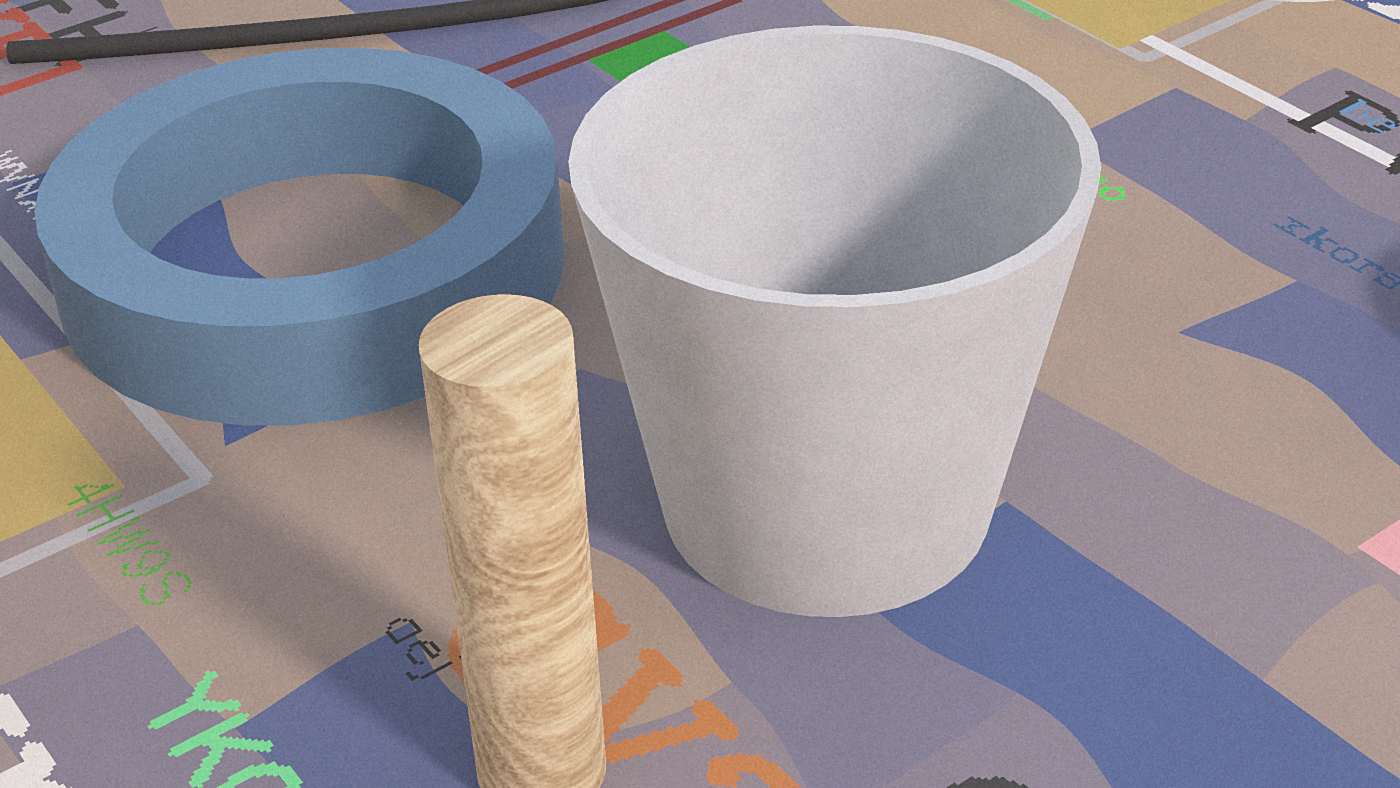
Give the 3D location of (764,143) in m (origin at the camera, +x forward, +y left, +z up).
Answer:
(0.370, -0.012, 0.045)

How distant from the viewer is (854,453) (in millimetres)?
322

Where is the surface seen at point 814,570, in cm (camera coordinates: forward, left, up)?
(34.5, -1.9, -3.0)

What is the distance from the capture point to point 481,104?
446 millimetres

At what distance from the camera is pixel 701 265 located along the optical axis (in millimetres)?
374

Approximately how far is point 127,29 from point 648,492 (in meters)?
0.230

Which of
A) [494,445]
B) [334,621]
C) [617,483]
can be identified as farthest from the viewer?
[617,483]

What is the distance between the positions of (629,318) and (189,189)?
170 millimetres

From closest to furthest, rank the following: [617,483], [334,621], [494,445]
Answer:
[494,445], [334,621], [617,483]

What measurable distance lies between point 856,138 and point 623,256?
0.075m

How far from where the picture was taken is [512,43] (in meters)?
0.517

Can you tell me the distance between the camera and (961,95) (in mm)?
358

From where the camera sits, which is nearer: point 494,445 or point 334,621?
point 494,445

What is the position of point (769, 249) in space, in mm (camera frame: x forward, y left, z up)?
(380, -13, 27)

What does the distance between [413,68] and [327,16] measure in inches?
2.78

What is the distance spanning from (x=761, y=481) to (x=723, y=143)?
0.228ft

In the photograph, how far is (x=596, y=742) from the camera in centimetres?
31.9

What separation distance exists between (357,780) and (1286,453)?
182 millimetres

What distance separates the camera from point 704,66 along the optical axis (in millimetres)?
359

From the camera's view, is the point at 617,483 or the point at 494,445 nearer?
the point at 494,445

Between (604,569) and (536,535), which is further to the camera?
(604,569)

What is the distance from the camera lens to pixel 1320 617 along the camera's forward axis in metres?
0.351

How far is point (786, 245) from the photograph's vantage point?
0.380 meters
